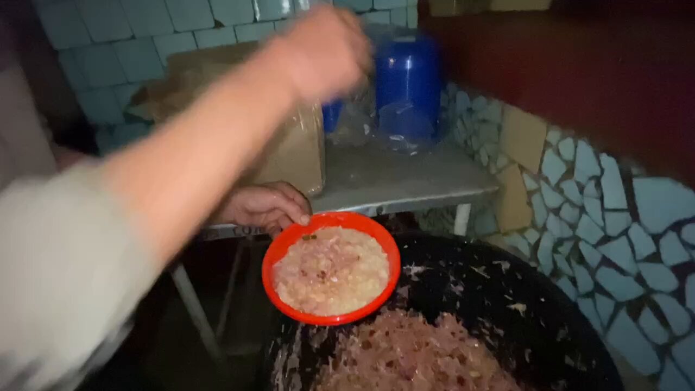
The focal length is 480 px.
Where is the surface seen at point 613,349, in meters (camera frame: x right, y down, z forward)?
(0.32, 0.18, 0.57)

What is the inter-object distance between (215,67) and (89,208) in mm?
546

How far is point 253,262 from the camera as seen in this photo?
4.07 feet

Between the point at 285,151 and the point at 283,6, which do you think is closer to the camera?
the point at 285,151

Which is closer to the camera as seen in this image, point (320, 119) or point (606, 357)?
point (606, 357)

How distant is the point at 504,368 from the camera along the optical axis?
0.64 metres

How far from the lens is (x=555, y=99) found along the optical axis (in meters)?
0.53

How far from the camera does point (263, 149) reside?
34 centimetres

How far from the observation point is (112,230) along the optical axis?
0.26 metres

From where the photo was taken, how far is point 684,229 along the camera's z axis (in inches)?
17.1

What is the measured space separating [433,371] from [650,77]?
457mm

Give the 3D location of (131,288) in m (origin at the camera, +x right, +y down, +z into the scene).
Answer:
(-0.12, 0.05, 0.26)

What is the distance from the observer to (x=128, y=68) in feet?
3.16

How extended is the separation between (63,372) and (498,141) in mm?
635

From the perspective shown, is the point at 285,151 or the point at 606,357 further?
the point at 285,151

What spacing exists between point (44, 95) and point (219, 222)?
0.48 meters

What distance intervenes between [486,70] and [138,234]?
21.4 inches

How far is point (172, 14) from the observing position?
913 mm

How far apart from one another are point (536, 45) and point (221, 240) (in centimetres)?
95

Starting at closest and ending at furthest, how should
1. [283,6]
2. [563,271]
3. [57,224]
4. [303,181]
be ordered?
1. [57,224]
2. [563,271]
3. [303,181]
4. [283,6]

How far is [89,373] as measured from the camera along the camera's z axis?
0.97 ft

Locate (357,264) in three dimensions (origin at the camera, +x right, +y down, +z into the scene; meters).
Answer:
(0.01, 0.09, 0.59)

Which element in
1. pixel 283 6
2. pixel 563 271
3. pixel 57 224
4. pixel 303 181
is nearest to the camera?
pixel 57 224
